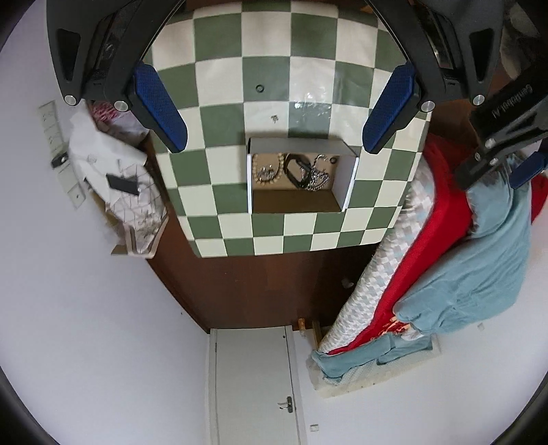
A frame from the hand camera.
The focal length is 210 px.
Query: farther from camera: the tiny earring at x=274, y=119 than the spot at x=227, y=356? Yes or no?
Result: no
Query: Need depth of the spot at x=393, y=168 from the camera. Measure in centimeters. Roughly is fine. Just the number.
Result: 41
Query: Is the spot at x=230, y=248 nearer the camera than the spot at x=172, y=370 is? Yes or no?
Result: yes
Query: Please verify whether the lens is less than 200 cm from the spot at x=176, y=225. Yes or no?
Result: yes
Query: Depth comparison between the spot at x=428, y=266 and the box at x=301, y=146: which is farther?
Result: spot at x=428, y=266
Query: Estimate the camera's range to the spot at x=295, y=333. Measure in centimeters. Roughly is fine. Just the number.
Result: 202
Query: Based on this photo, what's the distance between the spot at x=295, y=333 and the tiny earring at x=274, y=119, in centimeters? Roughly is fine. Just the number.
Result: 225
